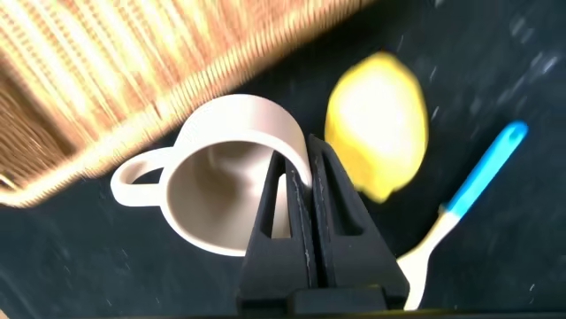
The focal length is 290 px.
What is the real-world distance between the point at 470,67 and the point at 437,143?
0.188 feet

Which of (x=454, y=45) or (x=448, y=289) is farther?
(x=448, y=289)

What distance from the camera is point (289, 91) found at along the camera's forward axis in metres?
0.218

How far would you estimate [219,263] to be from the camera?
0.260 m

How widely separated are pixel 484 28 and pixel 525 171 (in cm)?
11.2

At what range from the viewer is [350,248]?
7.9cm

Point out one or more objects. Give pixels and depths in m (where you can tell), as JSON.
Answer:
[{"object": "beige mug", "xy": [225, 182]}, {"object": "spoon", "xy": [469, 199], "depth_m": 0.212}, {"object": "lemon", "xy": [376, 120], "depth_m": 0.167}]

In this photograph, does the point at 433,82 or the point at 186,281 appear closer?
the point at 433,82

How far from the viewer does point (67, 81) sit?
226 millimetres

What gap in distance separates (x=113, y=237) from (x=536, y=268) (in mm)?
368

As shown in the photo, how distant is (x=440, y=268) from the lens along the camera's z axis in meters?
0.242

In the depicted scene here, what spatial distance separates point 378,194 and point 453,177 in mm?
82

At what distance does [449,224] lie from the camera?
221 millimetres

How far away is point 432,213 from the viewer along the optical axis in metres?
0.231

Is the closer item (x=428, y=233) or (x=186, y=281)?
(x=428, y=233)

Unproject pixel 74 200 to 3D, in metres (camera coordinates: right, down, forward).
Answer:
(-0.184, 0.038, 0.257)

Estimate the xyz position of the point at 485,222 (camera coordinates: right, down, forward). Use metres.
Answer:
(0.168, 0.052, 0.229)

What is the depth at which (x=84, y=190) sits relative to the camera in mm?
254
